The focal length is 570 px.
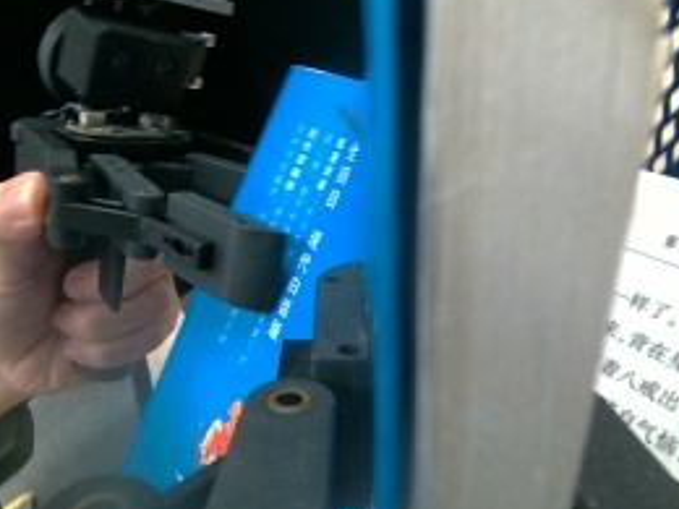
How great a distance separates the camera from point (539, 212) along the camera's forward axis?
0.04 m

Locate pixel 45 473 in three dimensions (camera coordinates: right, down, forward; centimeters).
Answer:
(-80.3, 60.0, 152.3)

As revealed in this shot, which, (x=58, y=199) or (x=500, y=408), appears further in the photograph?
(x=58, y=199)

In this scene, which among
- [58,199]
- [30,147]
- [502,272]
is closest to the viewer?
[502,272]

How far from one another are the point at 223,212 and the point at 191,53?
0.11m

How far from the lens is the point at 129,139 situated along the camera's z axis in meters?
0.21

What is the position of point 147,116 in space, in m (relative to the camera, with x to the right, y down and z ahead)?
(-0.078, -0.056, 0.232)

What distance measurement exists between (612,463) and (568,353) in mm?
24

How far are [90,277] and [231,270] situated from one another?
3.41 inches

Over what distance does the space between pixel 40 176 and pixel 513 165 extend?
7.11 inches

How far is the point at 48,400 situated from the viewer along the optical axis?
5.911ft

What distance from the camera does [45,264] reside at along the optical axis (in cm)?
20.9

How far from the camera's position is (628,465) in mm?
62

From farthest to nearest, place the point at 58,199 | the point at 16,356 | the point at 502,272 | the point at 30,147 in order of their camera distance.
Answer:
the point at 16,356, the point at 30,147, the point at 58,199, the point at 502,272

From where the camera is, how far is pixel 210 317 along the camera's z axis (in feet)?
0.61

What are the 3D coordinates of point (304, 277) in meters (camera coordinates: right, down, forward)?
(-0.010, 0.007, 0.165)

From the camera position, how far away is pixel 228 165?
21.9cm

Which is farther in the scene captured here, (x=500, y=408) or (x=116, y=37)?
(x=116, y=37)

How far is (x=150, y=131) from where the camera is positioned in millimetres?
223

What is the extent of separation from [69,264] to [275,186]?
0.09m

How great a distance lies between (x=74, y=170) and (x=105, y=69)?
56mm

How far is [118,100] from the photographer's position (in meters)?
0.22
